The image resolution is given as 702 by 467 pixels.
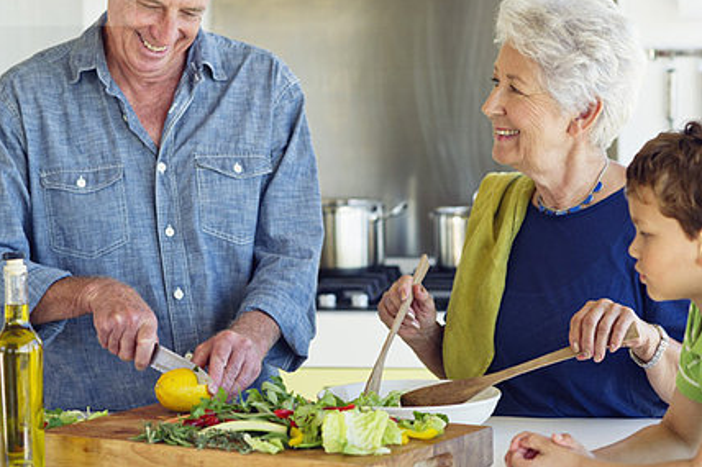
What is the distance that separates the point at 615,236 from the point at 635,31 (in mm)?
334

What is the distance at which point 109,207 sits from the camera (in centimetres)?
194

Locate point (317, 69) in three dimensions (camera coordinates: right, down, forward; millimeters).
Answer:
(-103, -503, 3683)

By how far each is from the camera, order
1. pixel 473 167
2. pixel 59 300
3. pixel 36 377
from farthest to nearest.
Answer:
1. pixel 473 167
2. pixel 59 300
3. pixel 36 377

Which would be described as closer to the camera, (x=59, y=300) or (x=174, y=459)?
(x=174, y=459)

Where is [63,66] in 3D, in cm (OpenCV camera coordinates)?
(-47, -28, 199)

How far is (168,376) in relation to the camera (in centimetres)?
158

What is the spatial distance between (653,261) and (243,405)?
1.70 ft

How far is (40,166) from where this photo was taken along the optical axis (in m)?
1.94

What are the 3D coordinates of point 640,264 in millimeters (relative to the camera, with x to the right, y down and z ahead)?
(318, 34, 1311)

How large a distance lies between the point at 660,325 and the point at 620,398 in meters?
0.13

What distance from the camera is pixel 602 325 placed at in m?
1.52

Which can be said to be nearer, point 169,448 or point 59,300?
point 169,448

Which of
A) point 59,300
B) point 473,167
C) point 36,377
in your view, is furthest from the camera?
point 473,167

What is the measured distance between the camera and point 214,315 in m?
1.97

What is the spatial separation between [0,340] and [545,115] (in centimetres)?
97

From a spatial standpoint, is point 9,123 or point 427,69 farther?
point 427,69

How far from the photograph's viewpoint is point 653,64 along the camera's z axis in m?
3.34

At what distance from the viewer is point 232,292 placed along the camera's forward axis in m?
1.98

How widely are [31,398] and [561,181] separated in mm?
983

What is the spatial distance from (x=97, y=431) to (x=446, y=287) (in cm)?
169

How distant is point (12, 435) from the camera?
1331mm

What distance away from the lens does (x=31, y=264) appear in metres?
1.86
